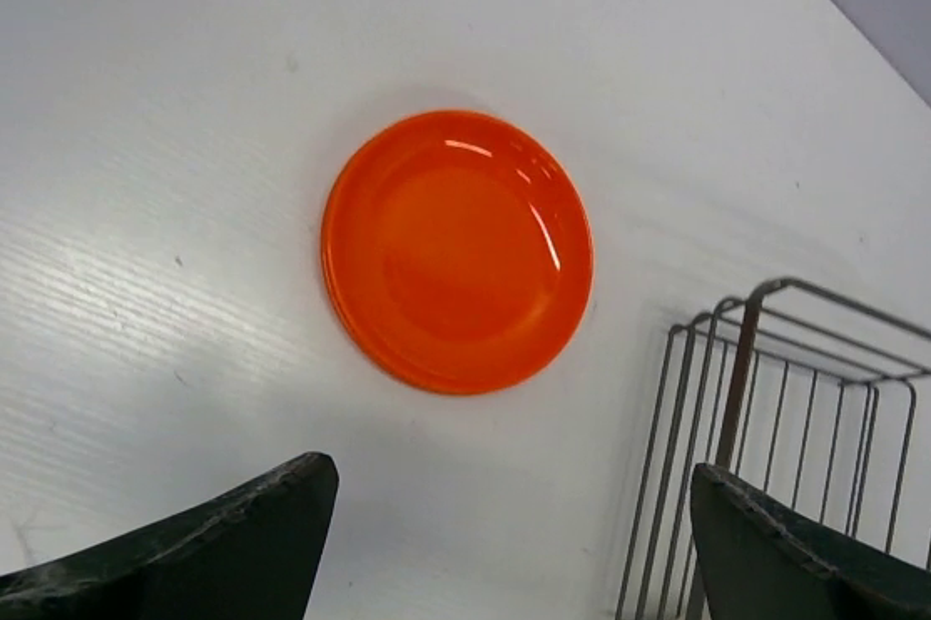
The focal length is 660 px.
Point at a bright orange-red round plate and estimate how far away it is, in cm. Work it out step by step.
Location: (457, 249)
Edge pixels: (457, 111), (457, 395)
Apparent span = 395 − 111 = 284 px
Actual span ≈ 15.4 cm
Depth = focal length × actual span / apparent span = 660 × 15.4 / 284 = 35.8 cm
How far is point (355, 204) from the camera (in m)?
0.336
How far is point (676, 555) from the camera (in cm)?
45.3
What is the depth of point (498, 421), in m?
0.388
